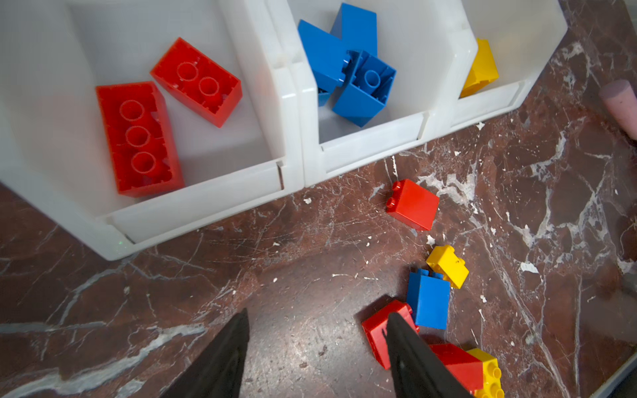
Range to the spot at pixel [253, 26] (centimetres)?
About 11.2 cm

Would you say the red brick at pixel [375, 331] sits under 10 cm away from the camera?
No

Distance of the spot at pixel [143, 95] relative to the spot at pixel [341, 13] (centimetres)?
About 15.7 cm

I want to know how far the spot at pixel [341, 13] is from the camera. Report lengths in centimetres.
About 18.0 cm

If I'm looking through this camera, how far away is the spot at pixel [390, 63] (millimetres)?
About 197 mm

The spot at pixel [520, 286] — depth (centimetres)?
About 24.3 cm

